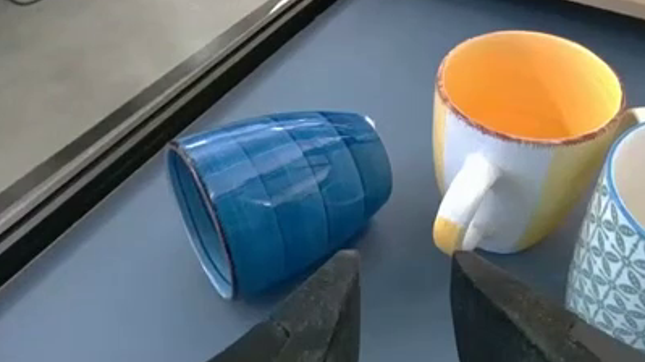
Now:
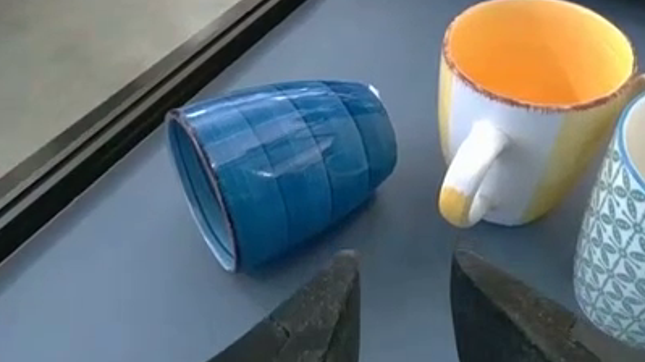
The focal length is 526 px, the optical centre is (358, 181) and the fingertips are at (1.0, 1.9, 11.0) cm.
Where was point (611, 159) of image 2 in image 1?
[600, 193]
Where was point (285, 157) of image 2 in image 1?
[282, 187]
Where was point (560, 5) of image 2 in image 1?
[551, 41]
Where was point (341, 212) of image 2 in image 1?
[337, 240]
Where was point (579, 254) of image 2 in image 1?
[571, 284]
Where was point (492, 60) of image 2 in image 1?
[484, 95]
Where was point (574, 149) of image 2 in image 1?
[565, 182]
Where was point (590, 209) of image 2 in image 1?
[581, 240]
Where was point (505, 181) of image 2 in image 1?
[498, 212]
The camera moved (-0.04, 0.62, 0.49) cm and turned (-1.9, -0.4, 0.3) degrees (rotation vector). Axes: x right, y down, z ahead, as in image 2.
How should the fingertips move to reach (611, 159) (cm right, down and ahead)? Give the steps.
Same point in image 1: (600, 193)
Lens distortion: small, but the point shifts too little to triangulate reliably
Estimated depth ≈ 20.2 cm
Right of the camera = (x - centre x) · depth / focal length = (611 - 358) · 20.2 / 526 = 9.7 cm
Down from the camera = (y - centre y) · depth / focal length = (159 - 181) · 20.2 / 526 = -0.8 cm
Offset = (right, down, depth) - fingertips = (9.7, -0.8, 20.2) - (1.0, 1.9, 11.0) = (8.7, -2.7, 9.2) cm
Between the fingers? no
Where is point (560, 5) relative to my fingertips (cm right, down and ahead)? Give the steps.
Same point in image 1: (551, 41)
Lens distortion: small
With the camera's turn undone = (551, 41) rotated by (1.9, 0.4, -0.3) degrees = (556, 21)
Disparity in y = 21 - 5 = 16 px
Pixels from centre = 21 - 181 = -160 px
Depth = (focal length · move down - pixels from centre · move ahead) / disparity = (526 · 0.62 - (-160) · 0.49) / 16 = (326.12 - (-78.4)) / 16 = 404.52 / 16 = 25.3 cm
Right of the camera = (x - centre x) · depth / focal length = (560 - 358) · 25.3 / 526 = 9.7 cm
Down from the camera = (y - centre y) · depth / focal length = (5 - 181) · 25.3 / 526 = -8.5 cm
Offset = (right, down, depth) - fingertips = (9.7, -8.5, 25.3) - (1.0, 1.9, 11.0) = (8.7, -10.4, 14.3) cm
Between the fingers? no
